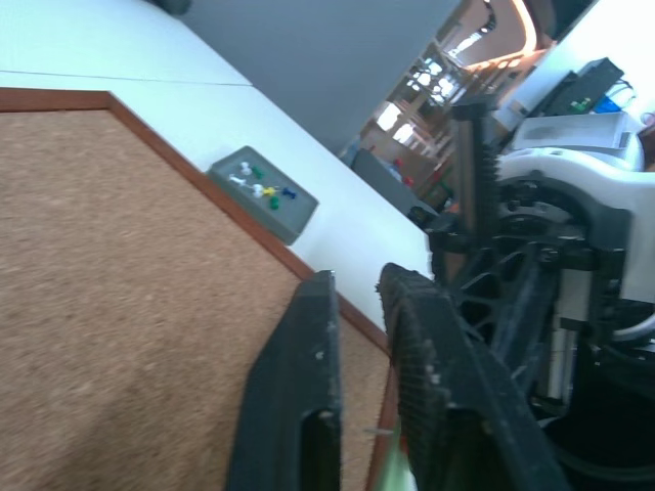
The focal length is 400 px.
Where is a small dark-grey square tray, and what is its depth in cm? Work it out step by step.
Position in the image: (297, 213)
Edges: (223, 158), (306, 225)
Apparent span = sqrt((306 - 223)^2 + (225 - 158)^2) = 107 px
True span ≈ 8.9 cm
Depth = focal length * true span / apparent span = 400 * 8.9 / 107 = 33.3 cm
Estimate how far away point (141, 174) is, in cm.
24.2
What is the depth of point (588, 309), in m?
0.12
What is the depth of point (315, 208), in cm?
38.3
